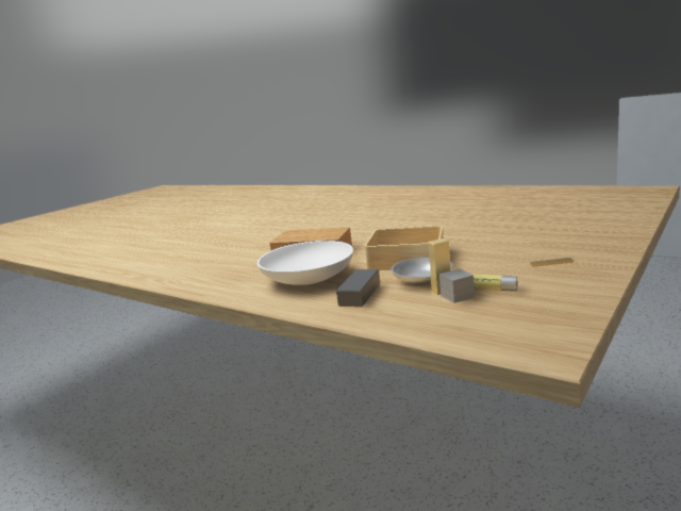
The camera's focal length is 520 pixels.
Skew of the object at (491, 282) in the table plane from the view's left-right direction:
27 deg
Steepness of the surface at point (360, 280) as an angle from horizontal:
1 deg
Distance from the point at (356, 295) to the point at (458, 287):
0.140 meters
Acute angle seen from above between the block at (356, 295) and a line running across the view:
69 deg
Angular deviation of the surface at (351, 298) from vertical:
0 deg
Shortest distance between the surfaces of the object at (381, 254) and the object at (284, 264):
0.021 meters
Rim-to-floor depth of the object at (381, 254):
0.041 meters
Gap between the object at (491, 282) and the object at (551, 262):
0.090 meters
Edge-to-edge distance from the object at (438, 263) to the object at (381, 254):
0.091 meters
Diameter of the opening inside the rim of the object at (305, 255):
0.157 meters
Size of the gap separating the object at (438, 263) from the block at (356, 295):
0.086 meters
